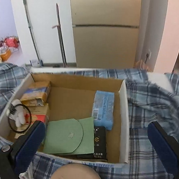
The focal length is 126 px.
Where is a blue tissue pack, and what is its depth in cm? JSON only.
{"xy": [103, 109], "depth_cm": 23.8}
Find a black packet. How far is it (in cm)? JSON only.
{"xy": [100, 144], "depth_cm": 19.1}
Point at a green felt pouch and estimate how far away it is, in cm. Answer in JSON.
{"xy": [67, 137], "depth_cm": 19.8}
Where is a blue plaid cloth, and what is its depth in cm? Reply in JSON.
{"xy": [157, 105], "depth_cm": 25.8}
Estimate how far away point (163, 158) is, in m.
0.071
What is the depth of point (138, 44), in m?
1.472
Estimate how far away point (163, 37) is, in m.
0.953
